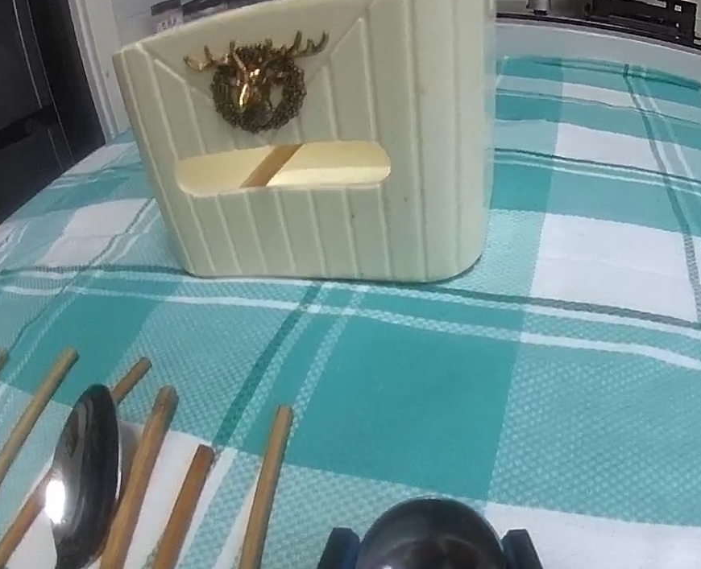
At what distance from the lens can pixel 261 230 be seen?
21.9 centimetres

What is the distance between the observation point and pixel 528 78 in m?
0.51

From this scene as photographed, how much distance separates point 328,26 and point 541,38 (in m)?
0.51

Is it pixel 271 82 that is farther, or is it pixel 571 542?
pixel 271 82

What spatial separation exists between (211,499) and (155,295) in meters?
0.13

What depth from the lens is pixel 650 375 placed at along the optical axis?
15.4cm

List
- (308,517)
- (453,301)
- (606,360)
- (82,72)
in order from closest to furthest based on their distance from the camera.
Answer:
(308,517)
(606,360)
(453,301)
(82,72)

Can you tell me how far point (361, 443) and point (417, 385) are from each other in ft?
0.10

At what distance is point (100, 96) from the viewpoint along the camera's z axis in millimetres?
743

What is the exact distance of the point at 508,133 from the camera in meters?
0.36

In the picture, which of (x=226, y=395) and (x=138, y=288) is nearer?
(x=226, y=395)

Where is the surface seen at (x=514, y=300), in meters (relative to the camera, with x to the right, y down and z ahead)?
(0.067, 0.005, 0.197)

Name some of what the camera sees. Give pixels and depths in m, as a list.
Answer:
- smaller spoon [73,481]: 0.135 m
- cream utensil holder [315,159]: 0.191 m

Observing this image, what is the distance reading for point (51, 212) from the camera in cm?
40.5

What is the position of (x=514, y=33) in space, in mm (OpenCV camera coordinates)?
(188, -335, 556)

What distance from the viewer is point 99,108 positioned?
2.483ft

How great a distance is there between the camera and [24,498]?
0.15m

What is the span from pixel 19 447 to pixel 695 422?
27.0 centimetres
